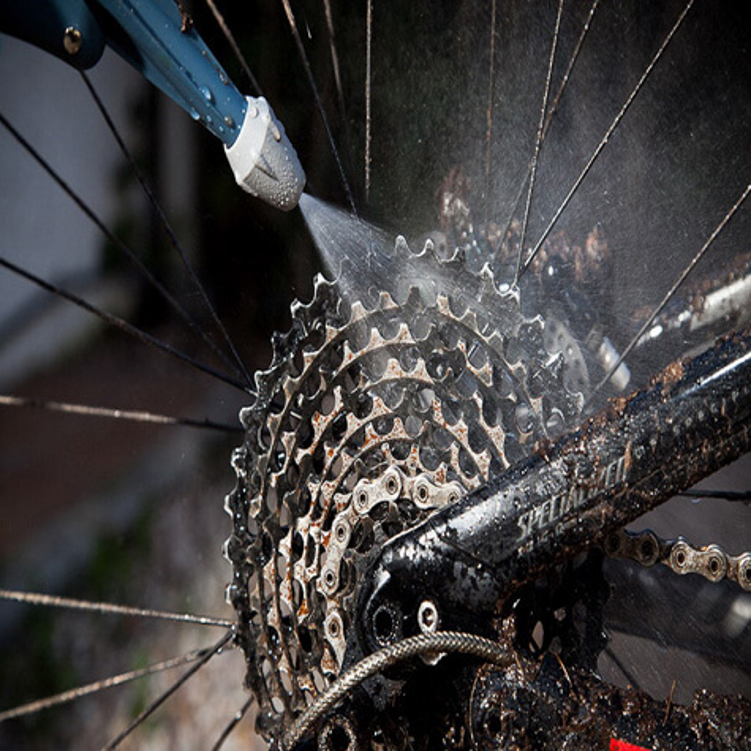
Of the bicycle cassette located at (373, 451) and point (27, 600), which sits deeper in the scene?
That would be point (27, 600).
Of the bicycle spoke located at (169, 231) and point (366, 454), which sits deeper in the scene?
That would be the bicycle spoke located at (169, 231).
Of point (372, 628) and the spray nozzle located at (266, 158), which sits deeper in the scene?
That would be the spray nozzle located at (266, 158).
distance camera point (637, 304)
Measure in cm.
That's 42.9 cm.
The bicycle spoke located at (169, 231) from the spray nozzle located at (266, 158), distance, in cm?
I get 6.5 cm.
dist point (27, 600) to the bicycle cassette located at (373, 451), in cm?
It comes to 16.2 cm.
